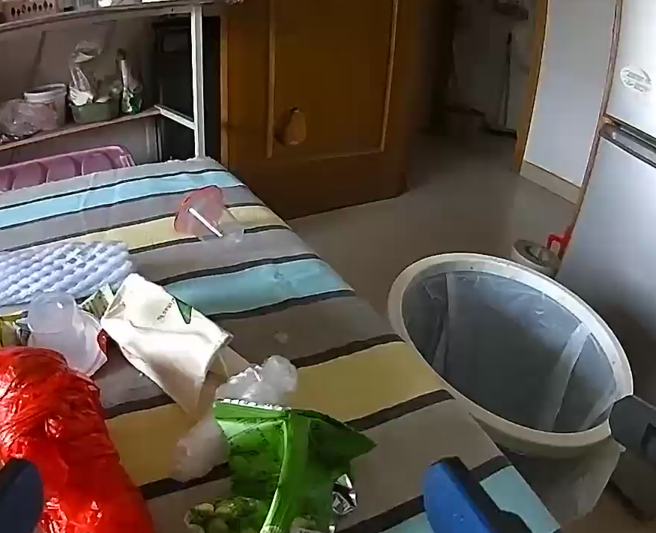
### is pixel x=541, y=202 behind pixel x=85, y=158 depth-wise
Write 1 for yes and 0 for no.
1

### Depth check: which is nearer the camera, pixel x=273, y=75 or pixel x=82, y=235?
Pixel x=82, y=235 is nearer the lens.

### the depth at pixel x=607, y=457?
1.0 ft, roughly.

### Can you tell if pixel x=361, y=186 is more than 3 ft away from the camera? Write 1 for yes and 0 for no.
1

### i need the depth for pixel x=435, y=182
6.9 ft from the camera.

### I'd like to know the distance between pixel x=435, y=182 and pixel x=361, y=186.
Approximately 1.9 ft.

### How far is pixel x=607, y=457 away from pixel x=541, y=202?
It comes to 7.0 ft.

